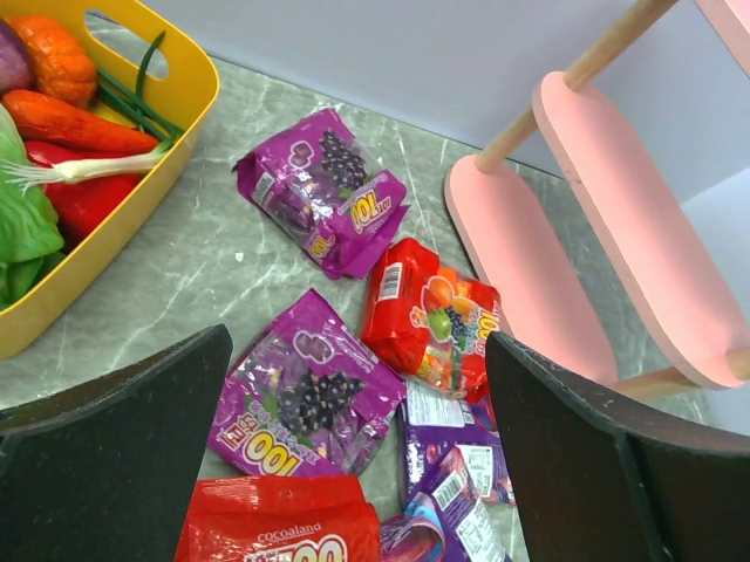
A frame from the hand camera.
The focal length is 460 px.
**Question:** On screen, is the red candy bag near [430, 316] positioned down or up compared with the purple bag near [316, 182]?
**Answer:** down

**Question:** As pictured, is the purple bag near [316, 182] to the left or the right of the gripper fingers?
**Answer:** left

**Question:** Toward which side of the frame must the purple bag near [316, 182] be moved to get to the red candy bag near [430, 316]? Say left or right.
**Answer:** right

